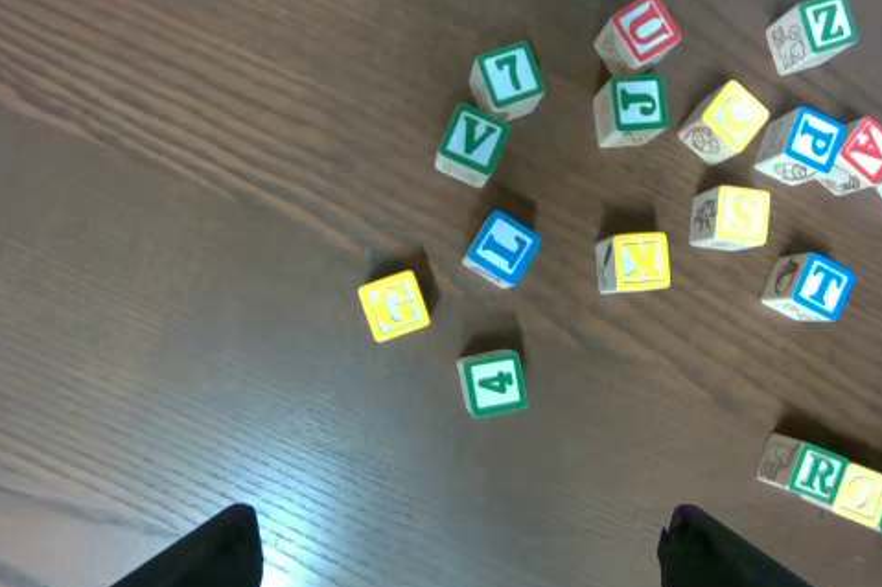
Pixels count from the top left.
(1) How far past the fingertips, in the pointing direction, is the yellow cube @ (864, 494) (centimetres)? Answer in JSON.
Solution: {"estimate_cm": 19}
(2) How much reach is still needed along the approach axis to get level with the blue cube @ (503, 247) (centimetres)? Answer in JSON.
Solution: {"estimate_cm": 23}
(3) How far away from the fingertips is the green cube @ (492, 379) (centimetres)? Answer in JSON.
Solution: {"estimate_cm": 22}
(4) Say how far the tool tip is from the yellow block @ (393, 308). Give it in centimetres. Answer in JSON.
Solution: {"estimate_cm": 22}
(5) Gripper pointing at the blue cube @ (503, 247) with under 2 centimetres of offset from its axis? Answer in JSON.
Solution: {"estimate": false}
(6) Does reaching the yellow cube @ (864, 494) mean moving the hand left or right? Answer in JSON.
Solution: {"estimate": "right"}
